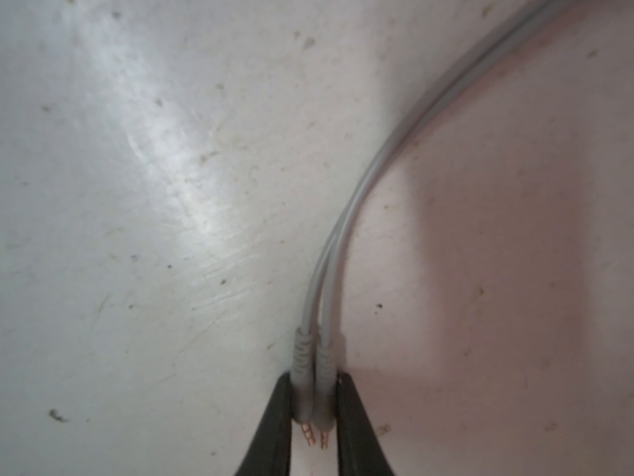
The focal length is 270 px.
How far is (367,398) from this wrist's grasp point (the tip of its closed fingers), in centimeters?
2.3

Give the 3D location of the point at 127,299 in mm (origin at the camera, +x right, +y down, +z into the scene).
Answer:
(-58, 18, 82)

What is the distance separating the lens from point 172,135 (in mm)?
66

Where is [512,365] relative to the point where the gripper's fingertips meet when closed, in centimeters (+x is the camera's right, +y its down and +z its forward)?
(7.3, -0.6, 0.3)

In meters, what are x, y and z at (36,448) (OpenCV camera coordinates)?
(-0.109, 0.077, 0.102)

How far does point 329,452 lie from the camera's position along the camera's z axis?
2.43 inches

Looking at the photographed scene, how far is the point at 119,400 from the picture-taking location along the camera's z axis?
9.5 cm

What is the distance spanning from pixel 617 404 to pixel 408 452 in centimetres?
8.4

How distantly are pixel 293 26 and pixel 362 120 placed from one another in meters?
0.025

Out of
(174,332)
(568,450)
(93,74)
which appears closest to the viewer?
(93,74)

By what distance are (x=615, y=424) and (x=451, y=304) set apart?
98mm

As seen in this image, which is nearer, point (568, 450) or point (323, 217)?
point (323, 217)

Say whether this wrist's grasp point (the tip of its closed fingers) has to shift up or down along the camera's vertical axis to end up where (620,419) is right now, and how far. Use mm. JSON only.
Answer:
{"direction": "down", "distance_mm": 19}

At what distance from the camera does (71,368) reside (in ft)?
0.294

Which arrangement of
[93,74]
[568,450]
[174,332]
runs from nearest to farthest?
[93,74]
[174,332]
[568,450]

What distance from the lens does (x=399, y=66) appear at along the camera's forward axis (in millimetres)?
64

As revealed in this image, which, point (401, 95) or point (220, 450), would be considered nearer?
point (401, 95)

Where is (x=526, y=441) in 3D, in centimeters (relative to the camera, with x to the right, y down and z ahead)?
(8.8, 8.0, 11.3)

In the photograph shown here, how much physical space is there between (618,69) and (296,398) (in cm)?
12.3

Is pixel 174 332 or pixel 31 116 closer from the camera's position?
pixel 31 116

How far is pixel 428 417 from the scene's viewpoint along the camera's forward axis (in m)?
0.105

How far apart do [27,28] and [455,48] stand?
9.7cm

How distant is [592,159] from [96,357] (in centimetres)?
16.1

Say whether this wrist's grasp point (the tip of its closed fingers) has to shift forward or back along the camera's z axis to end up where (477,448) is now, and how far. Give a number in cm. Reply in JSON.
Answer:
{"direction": "forward", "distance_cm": 1.9}

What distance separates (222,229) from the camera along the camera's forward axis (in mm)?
75

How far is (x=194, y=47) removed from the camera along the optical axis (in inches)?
2.37

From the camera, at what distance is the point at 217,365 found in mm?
92
